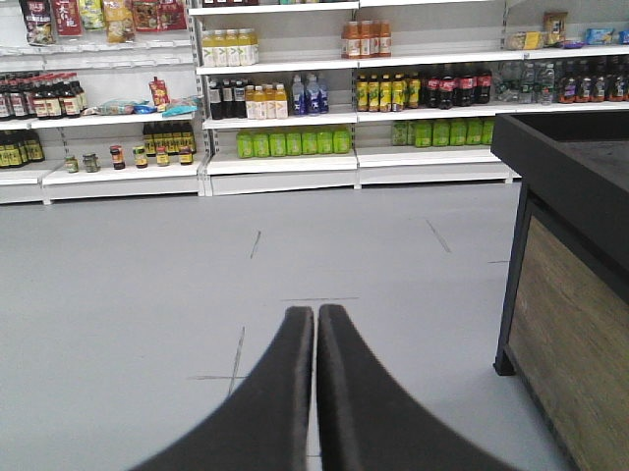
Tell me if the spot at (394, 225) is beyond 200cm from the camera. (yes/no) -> yes
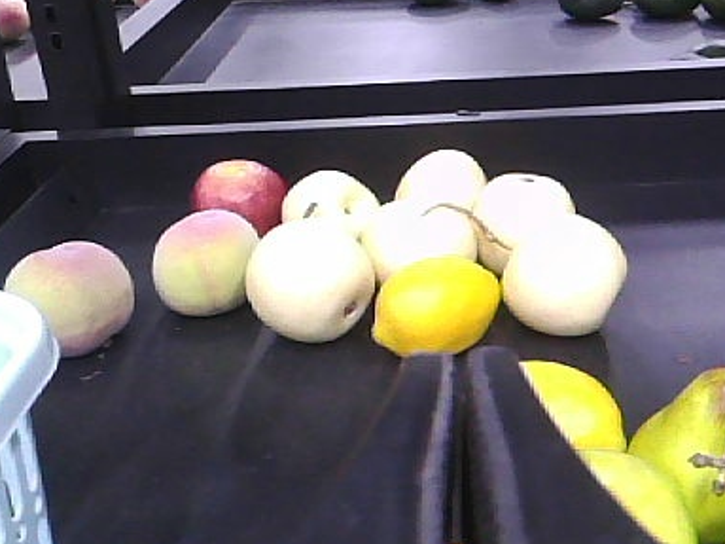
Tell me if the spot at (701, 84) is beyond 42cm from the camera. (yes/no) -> yes
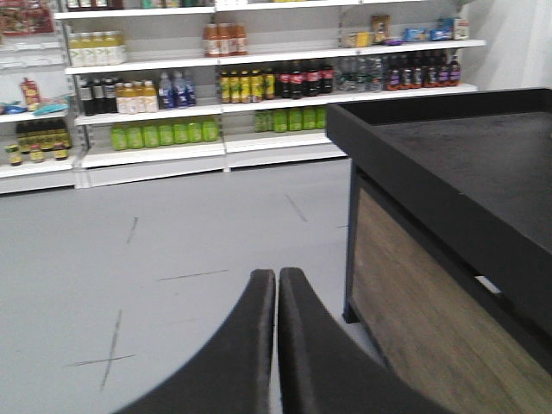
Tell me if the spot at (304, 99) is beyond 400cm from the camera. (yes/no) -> no
